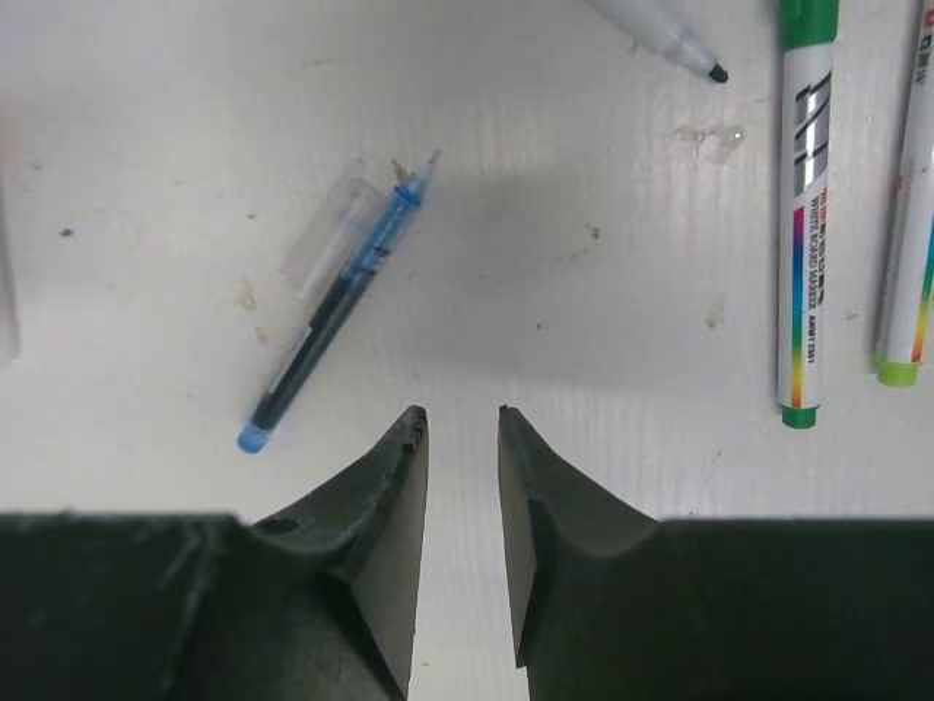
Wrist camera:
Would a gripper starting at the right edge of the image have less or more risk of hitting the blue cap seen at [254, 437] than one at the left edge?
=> Less
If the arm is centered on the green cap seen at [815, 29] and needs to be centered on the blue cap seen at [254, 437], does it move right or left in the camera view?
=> Left
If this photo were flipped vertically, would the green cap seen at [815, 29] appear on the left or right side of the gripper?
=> Right
